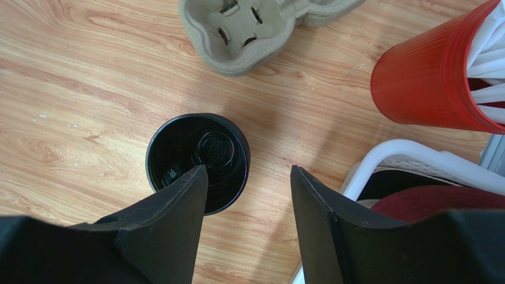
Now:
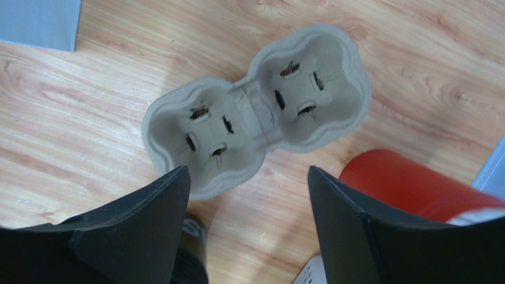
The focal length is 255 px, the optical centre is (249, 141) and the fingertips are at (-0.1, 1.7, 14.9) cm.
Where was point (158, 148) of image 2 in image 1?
[194, 23]
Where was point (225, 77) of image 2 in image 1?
out of view
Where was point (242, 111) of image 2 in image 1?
out of view
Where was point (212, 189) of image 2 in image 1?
[245, 59]
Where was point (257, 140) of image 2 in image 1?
[285, 9]
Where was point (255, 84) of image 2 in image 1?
out of view
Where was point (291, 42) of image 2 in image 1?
out of view
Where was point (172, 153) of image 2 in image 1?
[207, 30]
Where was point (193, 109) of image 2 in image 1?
out of view
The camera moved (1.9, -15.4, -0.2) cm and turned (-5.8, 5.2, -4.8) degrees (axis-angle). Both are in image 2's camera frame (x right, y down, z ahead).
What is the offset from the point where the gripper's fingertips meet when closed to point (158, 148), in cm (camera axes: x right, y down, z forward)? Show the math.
Same point in image 1: (194, 23)
Lens distortion: small
Corrected for the turn = (194, 23) rotated by (5.8, -5.2, 4.8) degrees = (178, -19)
Shift in y = -19 − 148 = -167 px
Pixels from centre = -19 − 141 = -160 px
Depth = (focal length × move down − pixels from centre × move ahead) / shift = (255 × (-15.4) − (-160) × (-0.2)) / (-167) = (-3927 − 32) / (-167) = -3959 / (-167) = 23.7 cm
Right of the camera = (x − centre x) × depth / focal length = (158 − 249) × 23.7 / 255 = -8.5 cm
Down from the camera = (y − centre y) × depth / focal length = (148 − 141) × 23.7 / 255 = 0.7 cm
From the fingertips = (right, down, depth) − fingertips = (-8.5, 0.7, 23.7) − (-0.1, 1.7, 14.9) = (-8.4, -1.0, 8.8) cm
Between the fingers? no
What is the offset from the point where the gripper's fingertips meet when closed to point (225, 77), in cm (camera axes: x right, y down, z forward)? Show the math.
Same point in image 1: out of view, so can't triangulate
Depth ≈ 29.9 cm
Right of the camera = (x − centre x) × depth / focal length = (225 − 249) × 29.9 / 255 = -2.8 cm
Down from the camera = (y − centre y) × depth / focal length = (77 − 141) × 29.9 / 255 = -7.5 cm
From the fingertips = (right, down, depth) − fingertips = (-2.8, -7.5, 29.9) − (-0.1, 1.7, 14.9) = (-2.7, -9.2, 15.0) cm
Between the fingers? no
